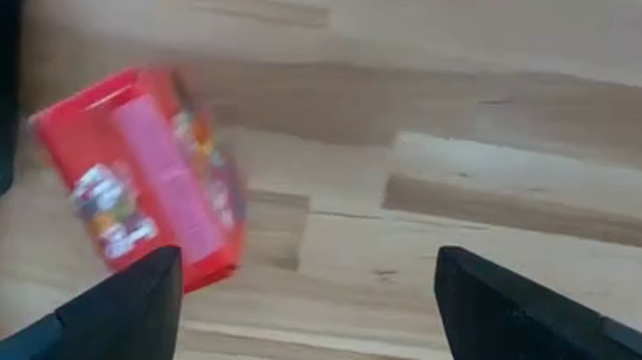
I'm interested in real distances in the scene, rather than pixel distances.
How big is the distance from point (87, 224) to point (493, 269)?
12.4 centimetres

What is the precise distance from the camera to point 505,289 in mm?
88

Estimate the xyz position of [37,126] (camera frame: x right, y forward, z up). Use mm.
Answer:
(-89, 160, 17)

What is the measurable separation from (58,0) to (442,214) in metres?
0.237

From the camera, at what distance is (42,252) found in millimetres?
292

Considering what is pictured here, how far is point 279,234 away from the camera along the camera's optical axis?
30.5cm

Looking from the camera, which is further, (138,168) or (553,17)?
(553,17)

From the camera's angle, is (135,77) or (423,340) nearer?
(135,77)

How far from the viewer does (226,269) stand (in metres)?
0.177

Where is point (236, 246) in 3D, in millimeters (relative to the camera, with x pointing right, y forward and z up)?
(-30, 189, -24)

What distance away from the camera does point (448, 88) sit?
297 millimetres

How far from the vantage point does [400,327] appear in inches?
12.80

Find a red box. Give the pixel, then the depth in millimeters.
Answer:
(145, 186), 165 millimeters

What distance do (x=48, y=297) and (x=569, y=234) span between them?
304 millimetres

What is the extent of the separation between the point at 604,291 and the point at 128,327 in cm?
32.8

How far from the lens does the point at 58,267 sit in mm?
295

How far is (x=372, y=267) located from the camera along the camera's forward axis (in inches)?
12.41

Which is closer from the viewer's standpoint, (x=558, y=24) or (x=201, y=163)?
(x=201, y=163)
